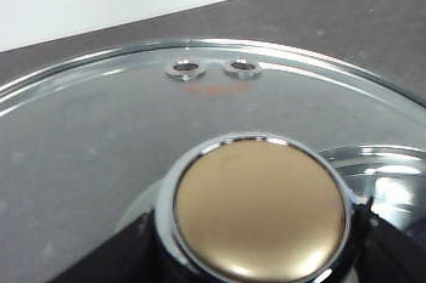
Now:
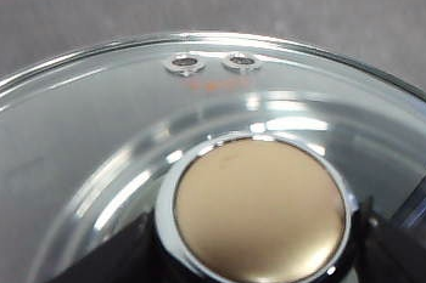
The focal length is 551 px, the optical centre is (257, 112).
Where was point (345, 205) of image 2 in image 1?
moved
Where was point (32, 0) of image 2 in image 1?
hidden
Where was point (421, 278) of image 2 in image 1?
on the gripper
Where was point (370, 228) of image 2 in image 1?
on the gripper
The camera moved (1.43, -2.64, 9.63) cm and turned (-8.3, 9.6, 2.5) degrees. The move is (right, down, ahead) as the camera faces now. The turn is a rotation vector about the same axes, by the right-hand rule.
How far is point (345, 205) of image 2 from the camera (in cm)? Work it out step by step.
Match in image 1: it moved, so can't triangulate
Depth ≈ 11.1 cm
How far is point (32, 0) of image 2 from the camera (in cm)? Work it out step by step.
Match in image 1: hidden, so can't triangulate
Depth ≈ 57.0 cm
